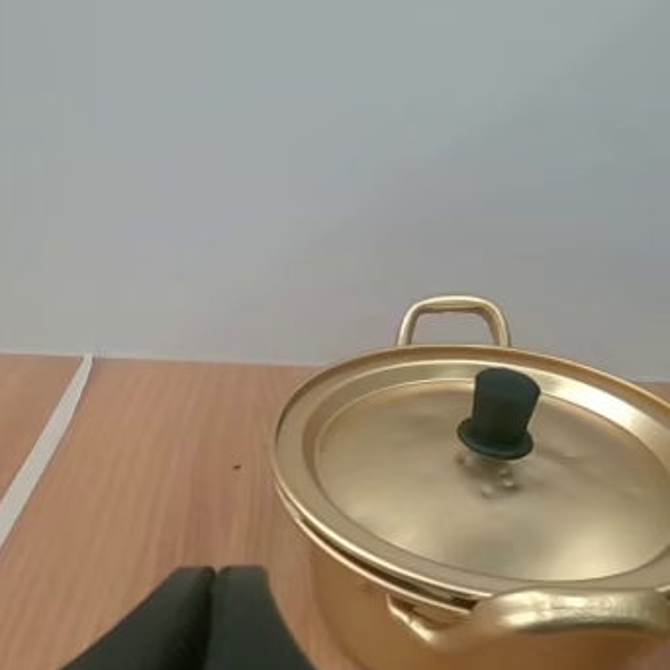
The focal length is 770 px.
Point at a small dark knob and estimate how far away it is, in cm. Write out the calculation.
Position in the image: (504, 396)
Edges: (492, 458), (505, 368)
Size in the image = sqrt((505 - 492)**2 + (458 - 368)**2) = 91 px
Physical size ~ 3.4 cm
Depth = focal length * physical size / size in the image = 770 * 3.4 / 91 = 28.8 cm
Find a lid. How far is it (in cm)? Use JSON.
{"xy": [478, 471], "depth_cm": 27.1}
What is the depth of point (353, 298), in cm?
47.8
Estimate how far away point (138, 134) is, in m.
0.428
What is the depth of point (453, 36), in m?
0.397
